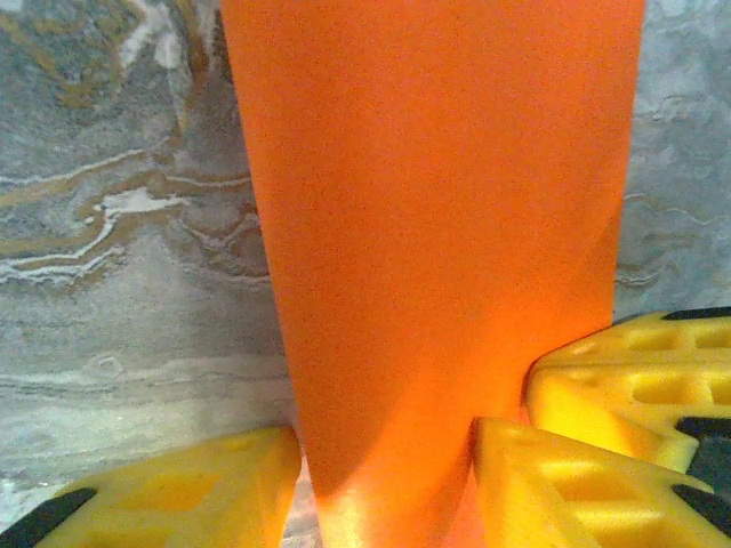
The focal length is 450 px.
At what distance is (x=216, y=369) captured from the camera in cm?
8.0

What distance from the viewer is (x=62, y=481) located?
0.075m

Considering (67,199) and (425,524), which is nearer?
(67,199)

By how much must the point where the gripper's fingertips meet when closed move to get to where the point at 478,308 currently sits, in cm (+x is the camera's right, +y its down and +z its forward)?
(2.2, -2.8, 0.4)

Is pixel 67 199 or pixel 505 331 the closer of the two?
pixel 67 199

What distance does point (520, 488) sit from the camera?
0.218 ft

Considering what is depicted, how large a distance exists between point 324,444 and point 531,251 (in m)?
0.061

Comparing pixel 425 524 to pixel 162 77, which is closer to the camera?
pixel 162 77

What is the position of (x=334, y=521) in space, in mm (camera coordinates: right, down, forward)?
(-8, 56, 102)

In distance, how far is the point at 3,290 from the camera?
0.207 feet

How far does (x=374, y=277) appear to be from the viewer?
0.083 m

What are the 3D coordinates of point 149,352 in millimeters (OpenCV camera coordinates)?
(-37, 13, 74)

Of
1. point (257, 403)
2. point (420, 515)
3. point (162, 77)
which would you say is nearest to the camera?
point (162, 77)

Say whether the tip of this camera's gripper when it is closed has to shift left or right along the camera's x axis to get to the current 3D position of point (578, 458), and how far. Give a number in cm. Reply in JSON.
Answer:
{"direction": "right", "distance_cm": 3.2}

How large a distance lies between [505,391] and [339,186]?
0.068 m

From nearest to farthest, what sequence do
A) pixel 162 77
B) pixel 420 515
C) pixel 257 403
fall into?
1. pixel 162 77
2. pixel 257 403
3. pixel 420 515

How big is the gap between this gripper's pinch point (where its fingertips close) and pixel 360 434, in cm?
0.4

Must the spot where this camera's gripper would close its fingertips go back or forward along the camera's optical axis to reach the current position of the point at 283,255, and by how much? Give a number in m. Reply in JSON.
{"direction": "back", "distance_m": 0.017}

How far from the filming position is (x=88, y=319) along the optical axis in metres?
0.069

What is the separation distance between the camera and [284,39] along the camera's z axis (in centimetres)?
6.4

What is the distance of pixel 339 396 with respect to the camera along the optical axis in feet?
0.294

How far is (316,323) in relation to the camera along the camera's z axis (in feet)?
0.272

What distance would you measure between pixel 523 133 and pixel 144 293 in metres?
0.075

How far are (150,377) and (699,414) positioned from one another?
0.319 feet

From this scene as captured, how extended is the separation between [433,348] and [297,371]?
0.093 ft

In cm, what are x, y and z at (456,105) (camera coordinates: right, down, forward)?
(1.5, -3.0, 8.0)
